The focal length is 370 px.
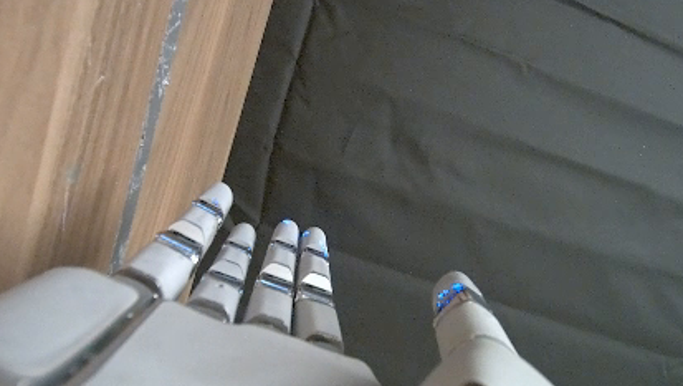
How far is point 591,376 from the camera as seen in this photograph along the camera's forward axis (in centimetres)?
54.9

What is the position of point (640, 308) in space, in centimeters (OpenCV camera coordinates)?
(43.7, 16.0, 55.2)

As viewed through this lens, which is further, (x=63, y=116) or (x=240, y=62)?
(x=240, y=62)

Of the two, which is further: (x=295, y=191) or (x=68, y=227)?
(x=295, y=191)

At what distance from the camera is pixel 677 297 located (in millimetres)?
557

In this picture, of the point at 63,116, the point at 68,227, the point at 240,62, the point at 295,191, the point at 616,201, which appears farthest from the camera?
the point at 616,201

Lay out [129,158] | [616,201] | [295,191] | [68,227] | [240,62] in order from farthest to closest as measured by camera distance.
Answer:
1. [616,201]
2. [295,191]
3. [240,62]
4. [129,158]
5. [68,227]

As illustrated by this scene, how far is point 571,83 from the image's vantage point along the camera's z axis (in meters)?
0.525

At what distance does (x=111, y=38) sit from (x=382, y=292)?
1.392 feet

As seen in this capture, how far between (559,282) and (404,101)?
325 mm

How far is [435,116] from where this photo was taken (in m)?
0.508

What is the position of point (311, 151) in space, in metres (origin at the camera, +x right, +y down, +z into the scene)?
(-0.041, -0.048, 0.493)

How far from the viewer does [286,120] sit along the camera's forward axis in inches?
19.24

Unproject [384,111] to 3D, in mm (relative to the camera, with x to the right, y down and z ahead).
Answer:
(54, -95, 501)

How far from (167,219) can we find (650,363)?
69.8cm

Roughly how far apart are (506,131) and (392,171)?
16.0 centimetres

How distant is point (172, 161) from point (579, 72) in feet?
1.704

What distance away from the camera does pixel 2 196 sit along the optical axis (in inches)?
4.97

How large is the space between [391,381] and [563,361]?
0.845 feet

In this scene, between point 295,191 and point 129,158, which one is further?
point 295,191

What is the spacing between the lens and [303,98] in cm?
49.0

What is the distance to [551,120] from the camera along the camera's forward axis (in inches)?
20.63

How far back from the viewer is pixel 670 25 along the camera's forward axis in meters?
0.535
